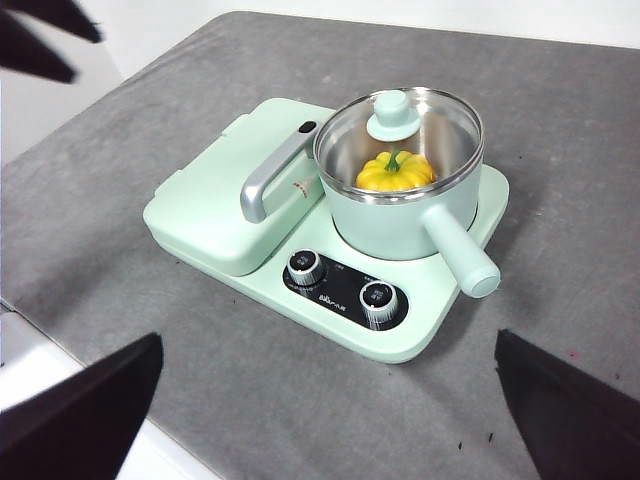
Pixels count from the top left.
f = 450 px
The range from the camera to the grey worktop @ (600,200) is 19.9 inches.
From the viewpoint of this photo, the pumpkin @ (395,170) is 17.5 inches away.
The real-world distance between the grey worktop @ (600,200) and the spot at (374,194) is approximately 11.5 inches.
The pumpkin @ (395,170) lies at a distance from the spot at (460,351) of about 7.2 inches.
